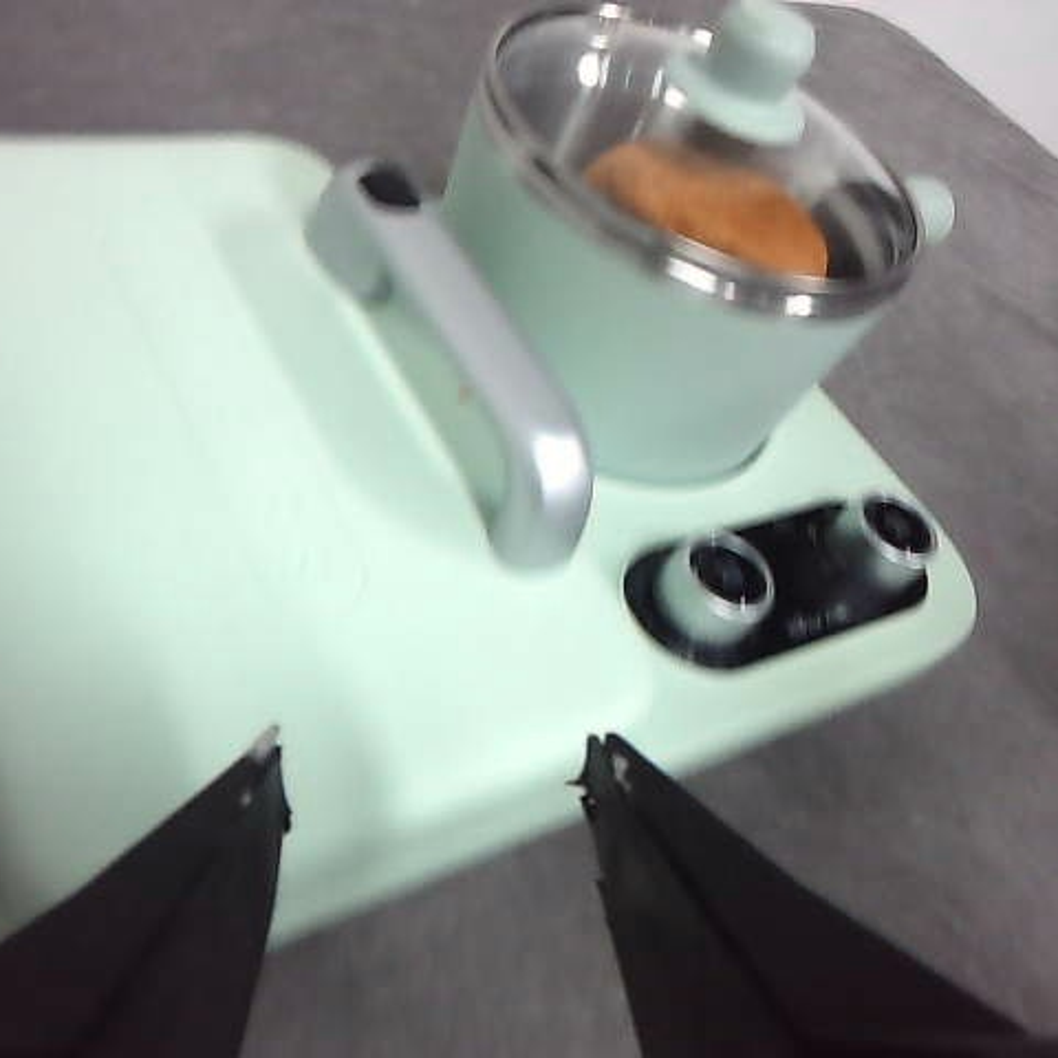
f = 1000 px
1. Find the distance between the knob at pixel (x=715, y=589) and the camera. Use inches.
The depth is 12.1 in.
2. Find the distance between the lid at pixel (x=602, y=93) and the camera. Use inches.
The depth is 14.9 in.
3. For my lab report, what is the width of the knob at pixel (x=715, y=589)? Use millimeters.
33 mm or so.
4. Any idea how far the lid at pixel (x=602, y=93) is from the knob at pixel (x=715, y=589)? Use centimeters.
That's roughly 19.7 cm.
